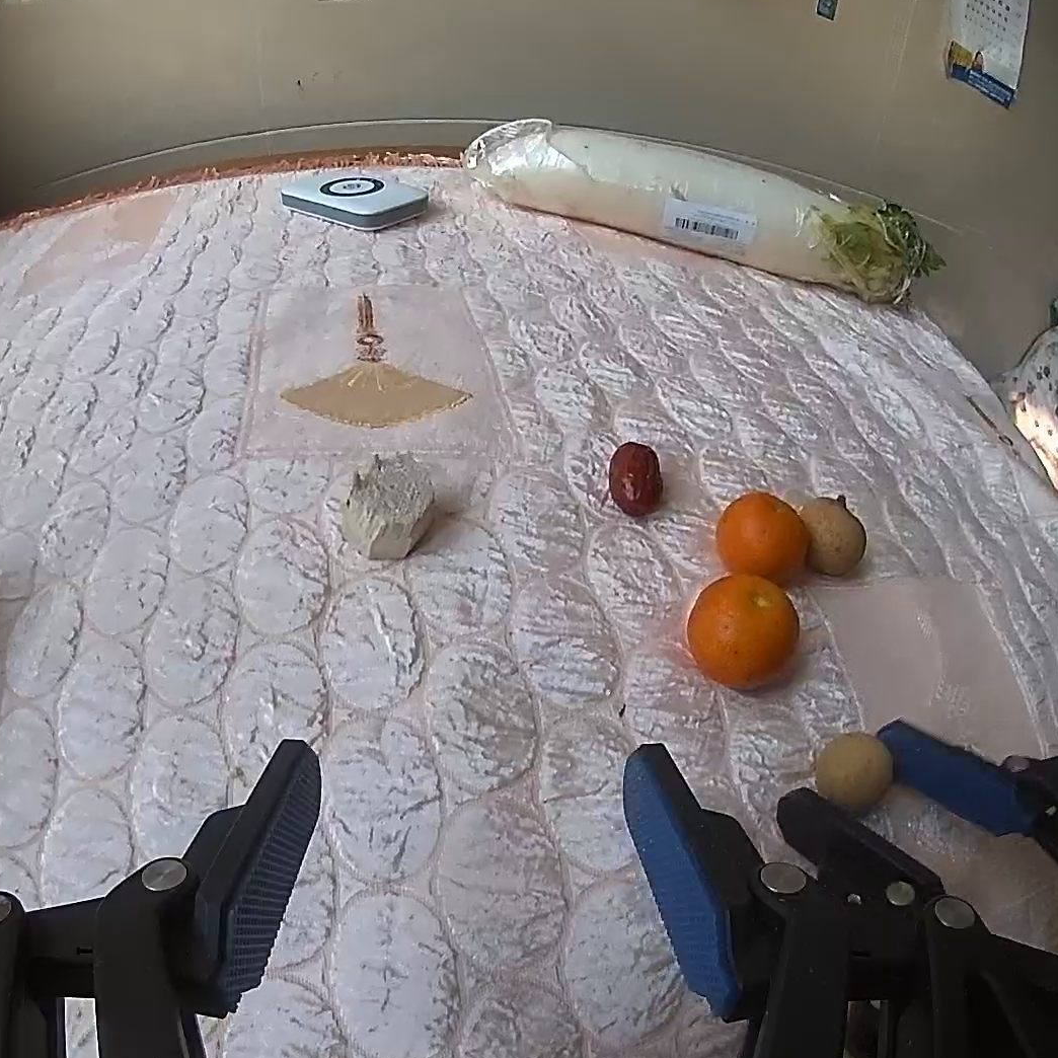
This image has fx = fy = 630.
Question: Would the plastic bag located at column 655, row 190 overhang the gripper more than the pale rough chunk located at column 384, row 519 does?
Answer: yes

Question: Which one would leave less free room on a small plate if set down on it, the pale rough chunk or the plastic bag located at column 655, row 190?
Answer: the plastic bag

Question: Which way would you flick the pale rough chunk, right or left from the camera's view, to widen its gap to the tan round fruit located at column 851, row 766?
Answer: left

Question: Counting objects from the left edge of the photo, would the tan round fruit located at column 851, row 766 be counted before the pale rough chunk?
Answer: no

